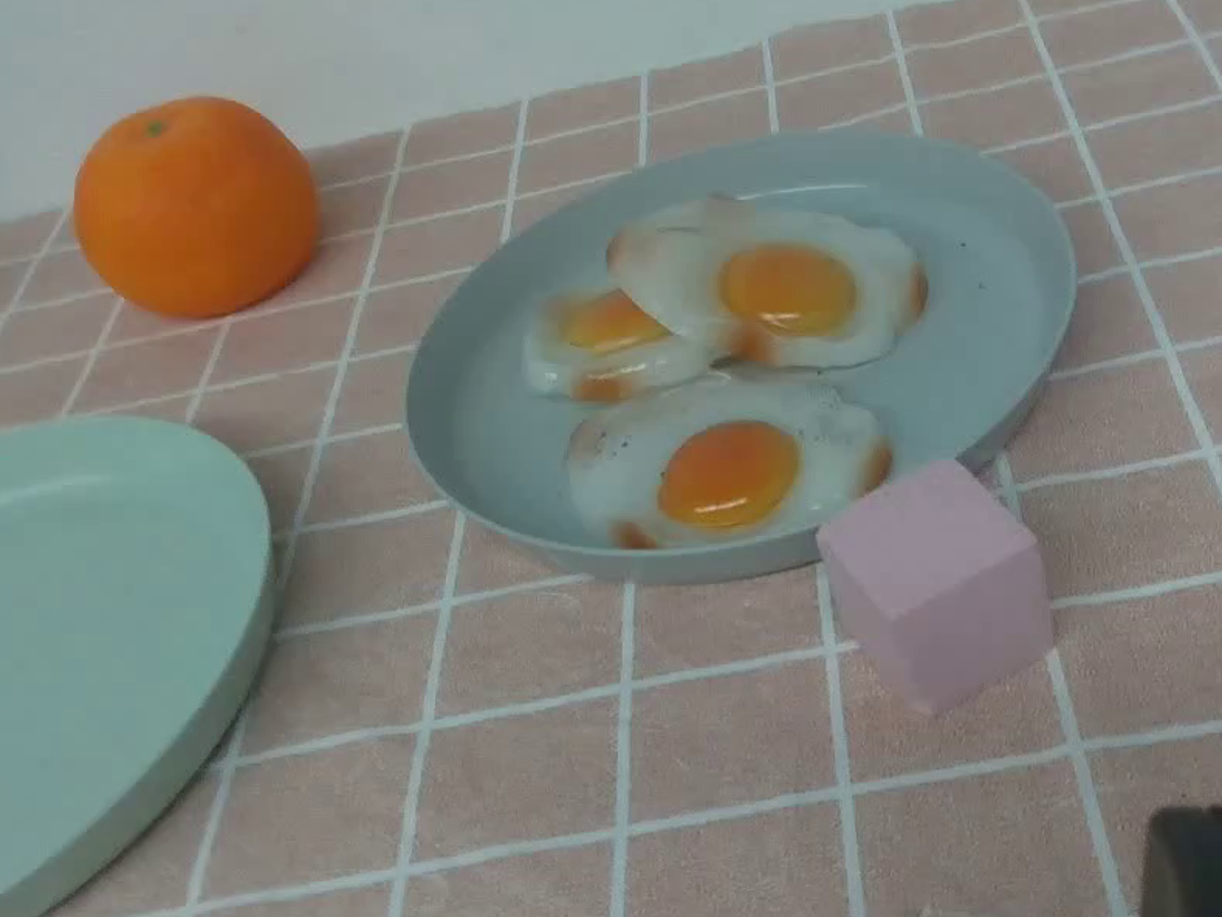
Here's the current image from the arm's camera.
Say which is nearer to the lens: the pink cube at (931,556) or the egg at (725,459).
The pink cube is the nearer one.
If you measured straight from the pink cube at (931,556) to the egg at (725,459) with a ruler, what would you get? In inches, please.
Roughly 3.6 in in a straight line.
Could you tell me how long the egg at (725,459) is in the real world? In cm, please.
I'd put the egg at (725,459) at 8.4 cm.
